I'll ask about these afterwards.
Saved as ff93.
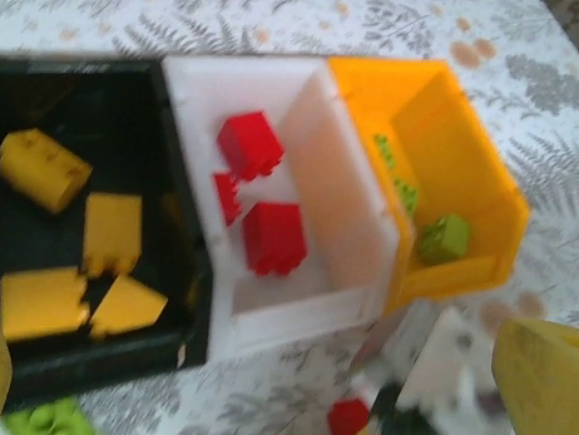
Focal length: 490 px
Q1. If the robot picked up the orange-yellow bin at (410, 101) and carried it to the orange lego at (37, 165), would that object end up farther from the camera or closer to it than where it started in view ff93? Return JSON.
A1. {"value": "closer"}

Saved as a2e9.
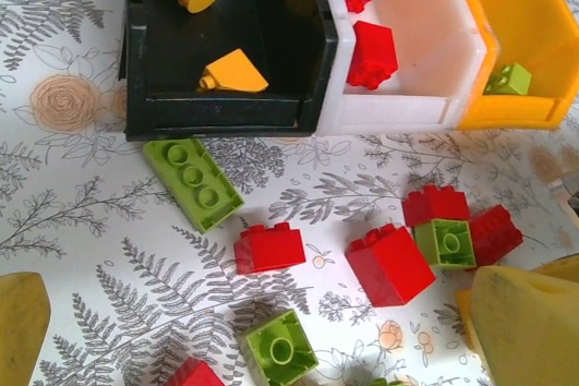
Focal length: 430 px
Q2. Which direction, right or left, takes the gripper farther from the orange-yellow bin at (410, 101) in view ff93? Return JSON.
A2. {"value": "left"}

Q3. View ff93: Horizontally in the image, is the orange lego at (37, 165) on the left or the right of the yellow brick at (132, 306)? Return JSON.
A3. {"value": "left"}

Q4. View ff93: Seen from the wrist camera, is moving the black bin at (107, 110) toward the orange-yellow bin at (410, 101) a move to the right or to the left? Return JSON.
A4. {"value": "right"}

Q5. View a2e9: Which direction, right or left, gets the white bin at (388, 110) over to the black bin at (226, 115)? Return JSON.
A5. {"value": "left"}

